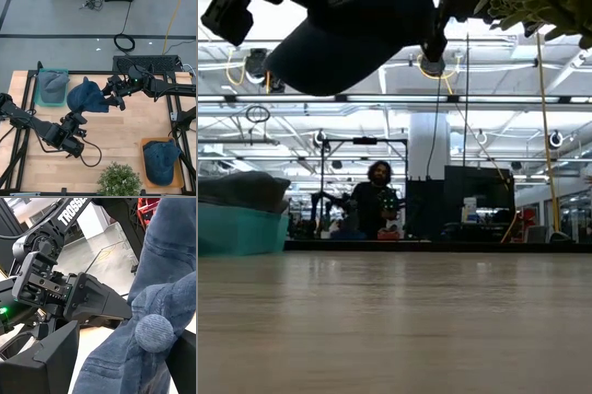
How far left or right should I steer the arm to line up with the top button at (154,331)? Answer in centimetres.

right by 1.1 cm

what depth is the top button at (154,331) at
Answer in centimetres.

7.0 cm

